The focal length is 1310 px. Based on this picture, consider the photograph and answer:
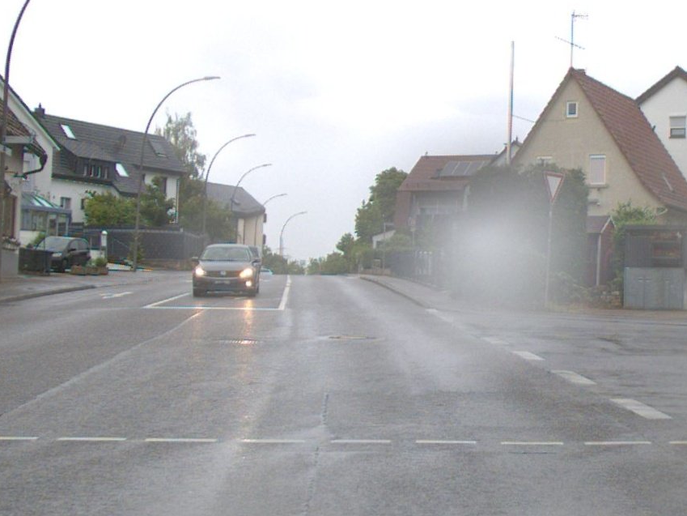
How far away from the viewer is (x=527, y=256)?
104 ft

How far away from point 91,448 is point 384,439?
225 centimetres

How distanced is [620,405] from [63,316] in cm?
1617

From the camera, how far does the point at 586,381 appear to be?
14.9m

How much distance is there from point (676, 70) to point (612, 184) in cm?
1393

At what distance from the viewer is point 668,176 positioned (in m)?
64.1

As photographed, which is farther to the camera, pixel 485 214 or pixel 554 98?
pixel 554 98

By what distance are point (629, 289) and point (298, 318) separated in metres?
12.4

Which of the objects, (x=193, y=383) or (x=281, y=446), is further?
(x=193, y=383)

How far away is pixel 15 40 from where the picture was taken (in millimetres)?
40137

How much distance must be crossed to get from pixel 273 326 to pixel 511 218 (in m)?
14.2

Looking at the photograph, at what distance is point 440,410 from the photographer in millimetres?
12394

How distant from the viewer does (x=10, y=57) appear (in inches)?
1577

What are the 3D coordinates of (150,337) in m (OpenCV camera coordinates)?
(-3.07, 1.20, 21.43)

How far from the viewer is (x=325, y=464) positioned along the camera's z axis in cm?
938

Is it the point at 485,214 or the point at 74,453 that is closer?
the point at 74,453

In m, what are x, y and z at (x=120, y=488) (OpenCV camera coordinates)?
(-1.40, 1.39, 8.51)

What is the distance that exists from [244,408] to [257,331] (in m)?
10.5

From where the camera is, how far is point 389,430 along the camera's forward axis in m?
11.1

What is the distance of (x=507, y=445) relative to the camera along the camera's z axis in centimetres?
1022

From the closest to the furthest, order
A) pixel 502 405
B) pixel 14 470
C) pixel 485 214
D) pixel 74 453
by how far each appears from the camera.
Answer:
pixel 14 470
pixel 74 453
pixel 502 405
pixel 485 214

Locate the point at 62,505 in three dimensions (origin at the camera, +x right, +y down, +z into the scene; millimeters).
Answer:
(-1649, 1397, 7986)

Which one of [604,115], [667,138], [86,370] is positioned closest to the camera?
[86,370]
